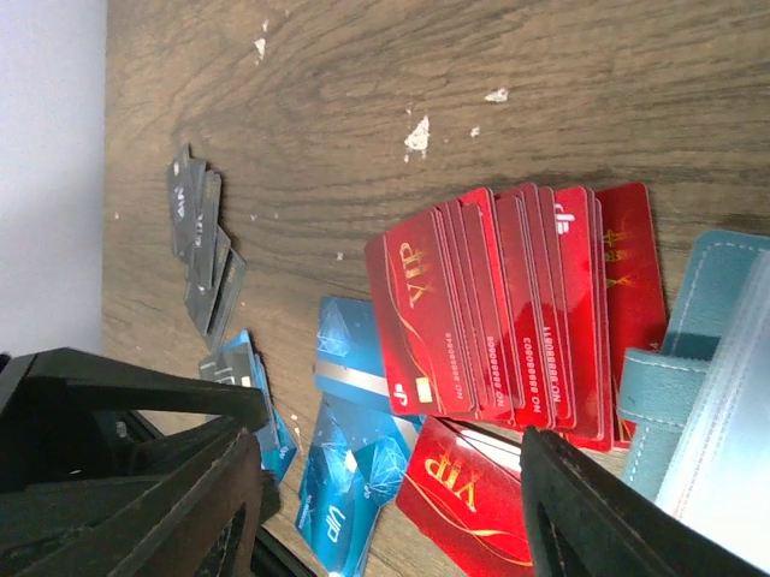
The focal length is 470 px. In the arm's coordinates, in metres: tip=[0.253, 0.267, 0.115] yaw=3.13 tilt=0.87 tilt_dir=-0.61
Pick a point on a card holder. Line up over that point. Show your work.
Card holder: at (662, 381)
Spot straight below the gripper: (579, 391)
Gap right in the picture: about 0.028 m
Gap up in the picture: about 0.008 m
Picture right, in the arm's axes = (cos(yaw), sin(yaw)) = (cos(3.13), sin(3.13)) = (-1.000, 0.012)
Picture up, in the arm's axes = (-sin(yaw), cos(yaw)) = (-0.012, -1.000)
Move = gap right * picture right + gap up * picture up = 0.028 * (-1.000, 0.012) + 0.008 * (-0.012, -1.000) = (-0.028, -0.008) m
New position = tip + move = (0.253, 0.267) + (-0.028, -0.008) = (0.225, 0.259) m
Distance to move = sqrt((-0.028)^2 + (-0.008)^2) = 0.029 m
Lined up to begin with (within 0.02 m)? 0.029 >= 0.02, so no
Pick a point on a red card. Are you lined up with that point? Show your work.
Red card: at (463, 471)
Spot straight below the gripper: (579, 391)
Gap right in the picture: about -0.052 m
Gap up in the picture: about -0.044 m
Picture right, in the arm's axes = (cos(yaw), sin(yaw)) = (cos(3.13), sin(3.13)) = (-1.000, 0.012)
Picture up, in the arm's axes = (-sin(yaw), cos(yaw)) = (-0.012, -1.000)
Move = gap right * picture right + gap up * picture up = -0.052 * (-1.000, 0.012) + (-0.044) * (-0.012, -1.000) = (0.053, 0.043) m
New position = tip + move = (0.253, 0.267) + (0.053, 0.043) = (0.306, 0.310) m
Distance to move = sqrt(0.053^2 + 0.043^2) = 0.068 m
Lined up (within 0.02 m)? 0.068 >= 0.02, so no
